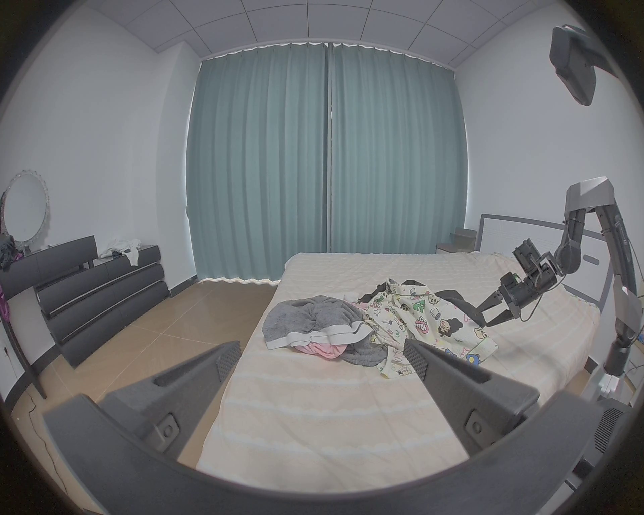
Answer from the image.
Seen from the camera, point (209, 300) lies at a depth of 4.8 feet.
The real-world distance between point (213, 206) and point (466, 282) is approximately 7.6 feet.
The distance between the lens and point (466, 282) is 2.7 feet.
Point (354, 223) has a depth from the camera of 5.8 feet.
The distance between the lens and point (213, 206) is 5.5 feet.
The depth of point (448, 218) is 5.9 feet.
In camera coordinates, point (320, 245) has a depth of 6.0 feet.
